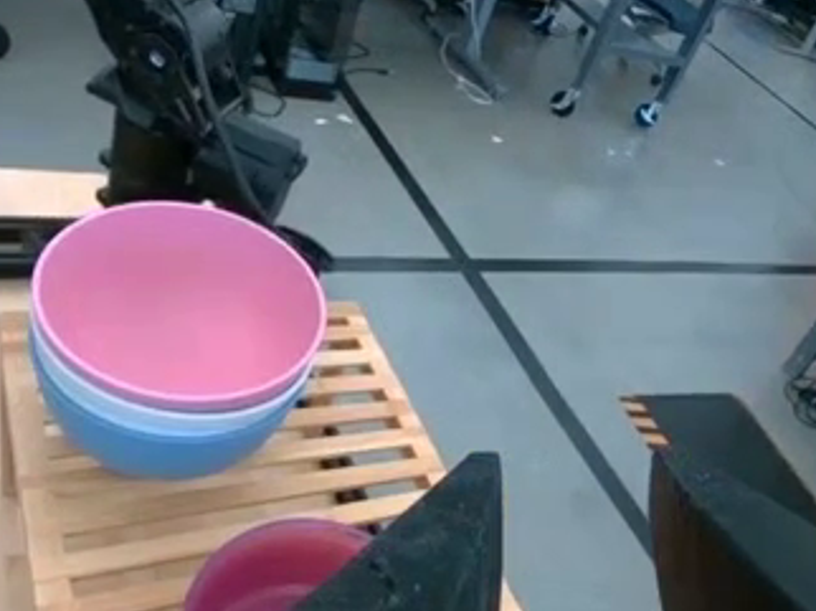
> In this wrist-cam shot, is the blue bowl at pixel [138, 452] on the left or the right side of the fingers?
left
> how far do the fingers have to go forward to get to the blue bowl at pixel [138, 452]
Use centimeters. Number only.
27.2
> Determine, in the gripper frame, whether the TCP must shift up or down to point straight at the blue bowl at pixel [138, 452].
down
